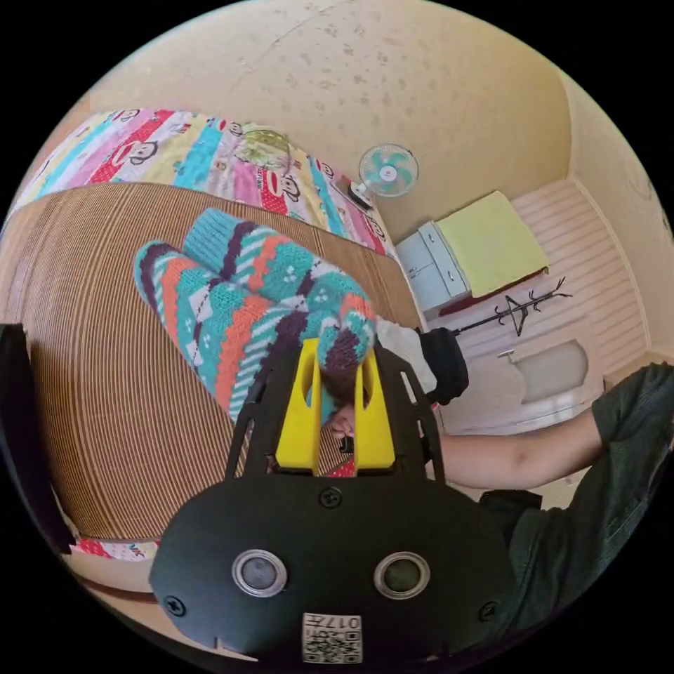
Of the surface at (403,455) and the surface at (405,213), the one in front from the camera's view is the surface at (403,455).
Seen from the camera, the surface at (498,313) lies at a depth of 1.662 meters.
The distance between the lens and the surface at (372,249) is 0.941 meters.
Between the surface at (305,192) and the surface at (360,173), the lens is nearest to the surface at (305,192).
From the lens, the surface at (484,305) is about 1.822 meters away.
